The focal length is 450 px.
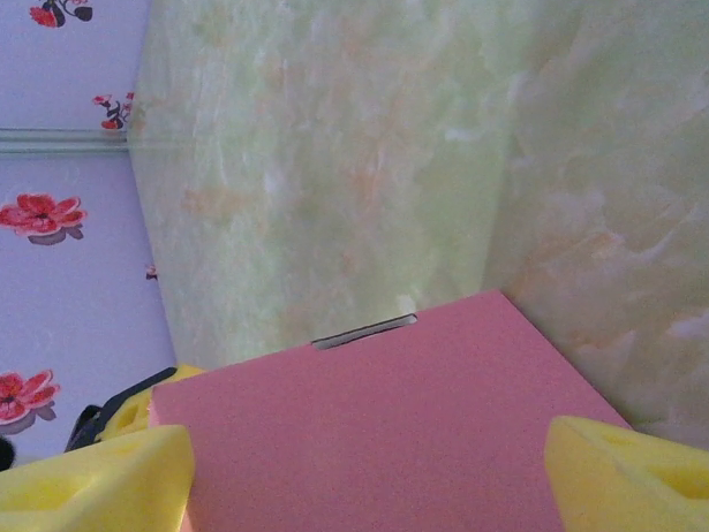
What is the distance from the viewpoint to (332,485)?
99 mm

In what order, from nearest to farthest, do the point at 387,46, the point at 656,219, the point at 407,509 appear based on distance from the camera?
the point at 407,509, the point at 656,219, the point at 387,46

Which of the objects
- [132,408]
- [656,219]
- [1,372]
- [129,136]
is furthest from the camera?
[129,136]

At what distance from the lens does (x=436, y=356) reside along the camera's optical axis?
139mm

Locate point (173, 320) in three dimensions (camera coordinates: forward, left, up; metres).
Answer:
(0.682, 0.274, -0.083)

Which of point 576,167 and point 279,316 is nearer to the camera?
point 576,167

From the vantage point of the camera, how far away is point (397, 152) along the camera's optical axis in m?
0.217

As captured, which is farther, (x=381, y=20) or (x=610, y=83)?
(x=381, y=20)

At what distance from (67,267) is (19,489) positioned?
0.747 metres

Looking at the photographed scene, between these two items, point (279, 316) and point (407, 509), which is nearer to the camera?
point (407, 509)

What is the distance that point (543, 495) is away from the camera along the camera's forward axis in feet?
0.333

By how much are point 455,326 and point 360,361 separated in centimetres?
3.9

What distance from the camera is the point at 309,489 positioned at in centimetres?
9.7

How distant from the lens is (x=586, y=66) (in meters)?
0.139

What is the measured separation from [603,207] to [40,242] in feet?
2.581

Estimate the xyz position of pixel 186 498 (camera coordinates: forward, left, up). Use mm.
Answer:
(92, 35, -48)

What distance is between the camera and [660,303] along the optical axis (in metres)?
0.132

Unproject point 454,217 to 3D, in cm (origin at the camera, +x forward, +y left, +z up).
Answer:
(19.4, -4.3, 2.1)

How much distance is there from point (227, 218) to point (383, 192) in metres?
0.232

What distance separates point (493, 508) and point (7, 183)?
0.835 meters

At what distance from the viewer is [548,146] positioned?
0.154m

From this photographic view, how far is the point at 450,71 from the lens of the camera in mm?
183

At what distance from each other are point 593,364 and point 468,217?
73mm
